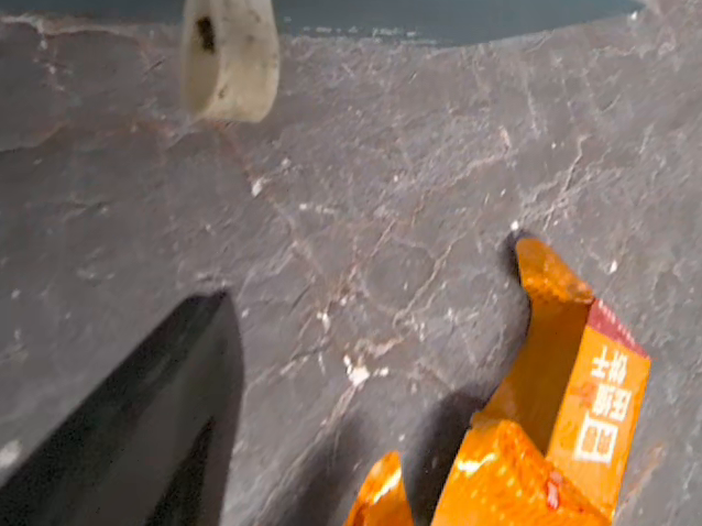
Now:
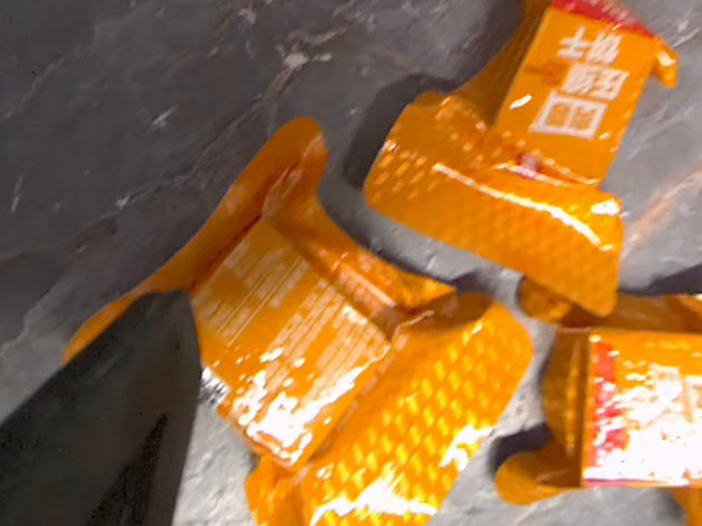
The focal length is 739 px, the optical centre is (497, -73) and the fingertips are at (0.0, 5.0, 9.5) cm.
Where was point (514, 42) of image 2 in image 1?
[531, 357]
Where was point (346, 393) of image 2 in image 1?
out of view
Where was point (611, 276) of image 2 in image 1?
out of view
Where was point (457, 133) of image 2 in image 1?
[504, 466]
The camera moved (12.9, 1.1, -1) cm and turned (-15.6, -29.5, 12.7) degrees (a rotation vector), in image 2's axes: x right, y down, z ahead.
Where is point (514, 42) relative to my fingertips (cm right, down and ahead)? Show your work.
Same point in image 1: (531, 357)
Lens distortion: small
Corrected for the turn = (531, 357) rotated by (15.6, 29.5, -12.7) degrees = (1016, 110)
Disparity in x = 1016 − 514 = 502 px
Pixels from centre = 1016 − 497 = 519 px
Depth = (focal length × move right − pixels from centre × move ahead) / disparity = (739 × 12.9 − 519 × (-1)) / 502 = (9533.1 − (-519)) / 502 = 10052.1 / 502 = 20.0 cm
Right of the camera ≈ 0.4 cm
Down from the camera ≈ 2.9 cm
Offset = (right, down, depth) − fingertips = (0.4, 2.9, 20.0) − (0.0, 5.0, 9.5) = (0.4, -2.1, 10.5) cm
Would closing now pinch that exact spot? no
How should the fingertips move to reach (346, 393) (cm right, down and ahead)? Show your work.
Same point in image 1: out of view, so can't triangulate
Estimated depth ≈ 16.7 cm
Right of the camera ≈ -3.4 cm
Down from the camera ≈ 9.9 cm
Offset = (right, down, depth) − fingertips = (-3.4, 9.9, 16.7) − (0.0, 5.0, 9.5) = (-3.4, 4.9, 7.2) cm
Would closing now pinch that exact spot? no
